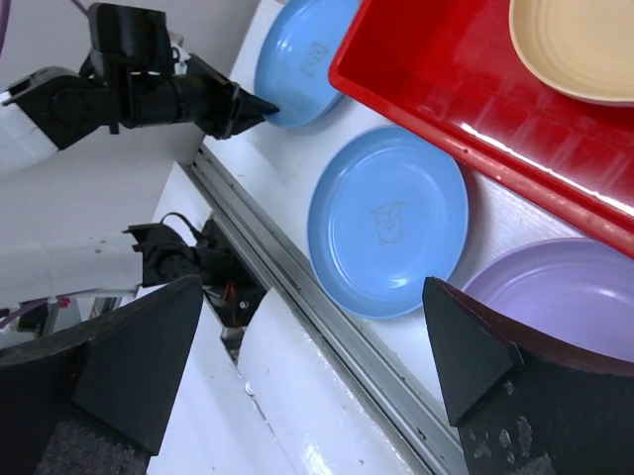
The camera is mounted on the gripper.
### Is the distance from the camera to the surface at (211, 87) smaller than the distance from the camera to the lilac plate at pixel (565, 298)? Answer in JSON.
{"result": false}

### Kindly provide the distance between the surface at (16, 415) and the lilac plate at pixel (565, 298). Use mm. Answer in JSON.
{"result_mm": 332}

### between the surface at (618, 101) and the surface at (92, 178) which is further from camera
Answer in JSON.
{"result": "surface at (92, 178)"}

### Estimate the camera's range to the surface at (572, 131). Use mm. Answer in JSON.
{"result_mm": 303}

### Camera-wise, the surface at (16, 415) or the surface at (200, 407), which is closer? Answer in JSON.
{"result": "surface at (16, 415)"}

